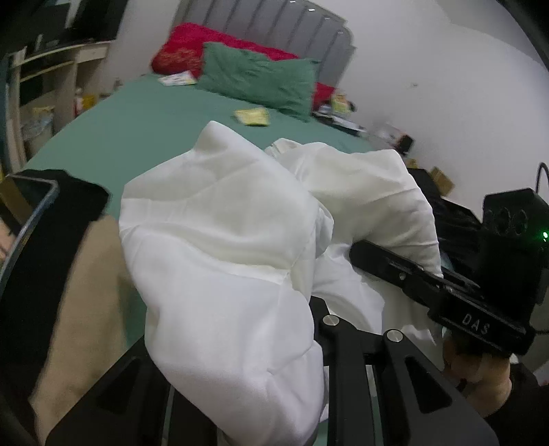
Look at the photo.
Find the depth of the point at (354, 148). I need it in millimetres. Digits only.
968
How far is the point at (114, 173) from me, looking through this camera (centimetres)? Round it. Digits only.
28
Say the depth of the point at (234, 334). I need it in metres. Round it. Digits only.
0.05
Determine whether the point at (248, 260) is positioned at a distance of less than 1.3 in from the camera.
no
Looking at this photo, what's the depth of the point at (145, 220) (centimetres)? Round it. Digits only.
8
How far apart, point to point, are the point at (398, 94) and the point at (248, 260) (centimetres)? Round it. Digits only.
252
